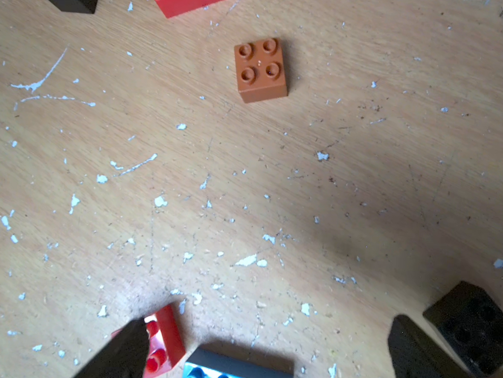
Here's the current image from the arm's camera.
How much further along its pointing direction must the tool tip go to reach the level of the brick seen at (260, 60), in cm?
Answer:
13.5 centimetres
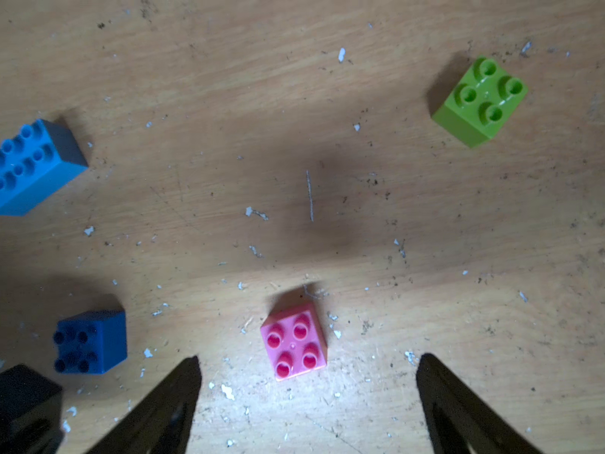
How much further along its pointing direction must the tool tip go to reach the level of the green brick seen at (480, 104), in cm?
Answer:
8.9 centimetres
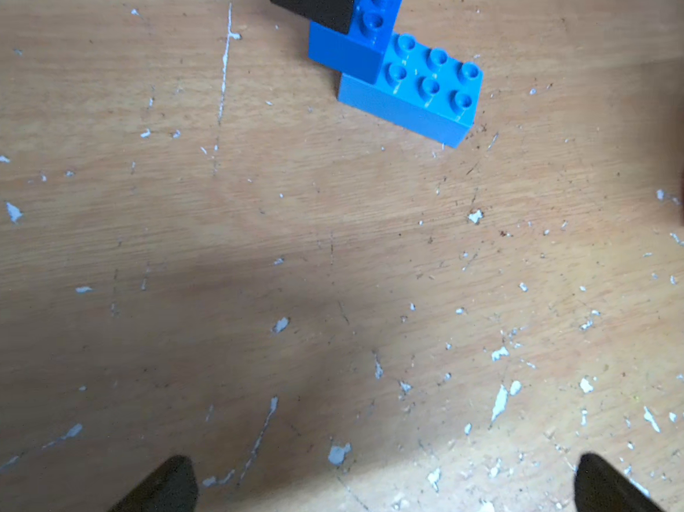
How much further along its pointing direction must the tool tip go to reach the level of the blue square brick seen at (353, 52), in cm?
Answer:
11.3 centimetres
